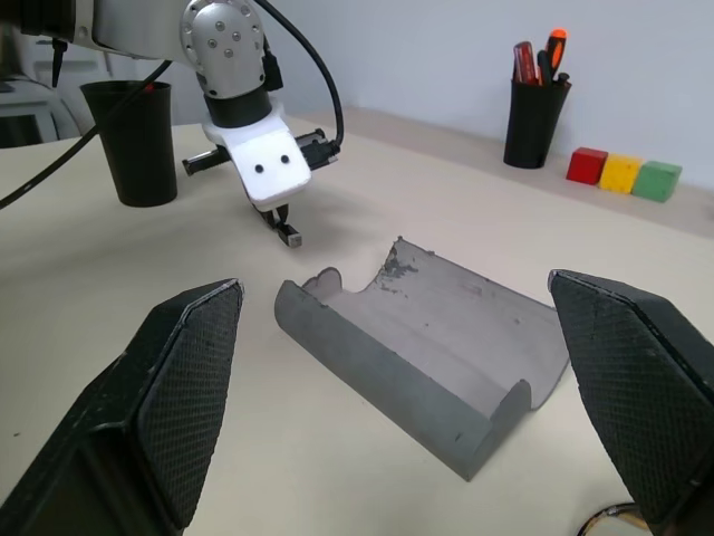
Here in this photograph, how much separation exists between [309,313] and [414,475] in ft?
0.351

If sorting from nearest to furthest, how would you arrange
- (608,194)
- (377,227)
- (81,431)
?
(81,431), (377,227), (608,194)

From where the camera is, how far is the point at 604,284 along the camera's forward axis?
0.269 feet

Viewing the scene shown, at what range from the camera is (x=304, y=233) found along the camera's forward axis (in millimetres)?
421

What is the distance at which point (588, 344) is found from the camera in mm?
84

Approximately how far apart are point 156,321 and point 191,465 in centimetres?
2.4

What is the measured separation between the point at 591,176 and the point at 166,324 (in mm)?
651

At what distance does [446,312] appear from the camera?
0.307 metres

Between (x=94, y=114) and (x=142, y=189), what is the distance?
80 millimetres

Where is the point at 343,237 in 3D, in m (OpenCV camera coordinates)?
(-0.010, -0.027, 0.420)

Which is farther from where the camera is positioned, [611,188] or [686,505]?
[611,188]

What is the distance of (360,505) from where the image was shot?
19.2 cm

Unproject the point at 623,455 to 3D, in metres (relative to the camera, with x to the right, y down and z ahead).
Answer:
(0.045, 0.032, 0.073)

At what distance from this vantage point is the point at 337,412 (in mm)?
237

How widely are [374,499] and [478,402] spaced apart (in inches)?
3.28

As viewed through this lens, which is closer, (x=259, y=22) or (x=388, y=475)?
(x=388, y=475)

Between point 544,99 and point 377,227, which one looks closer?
point 377,227

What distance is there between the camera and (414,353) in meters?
0.275

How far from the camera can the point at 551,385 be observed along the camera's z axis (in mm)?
256

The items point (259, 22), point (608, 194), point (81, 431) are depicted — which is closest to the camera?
point (81, 431)

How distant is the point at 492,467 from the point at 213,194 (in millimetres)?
407

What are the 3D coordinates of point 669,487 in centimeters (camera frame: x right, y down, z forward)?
(4.6, 3.2, 6.3)

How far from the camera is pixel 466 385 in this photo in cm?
25.6
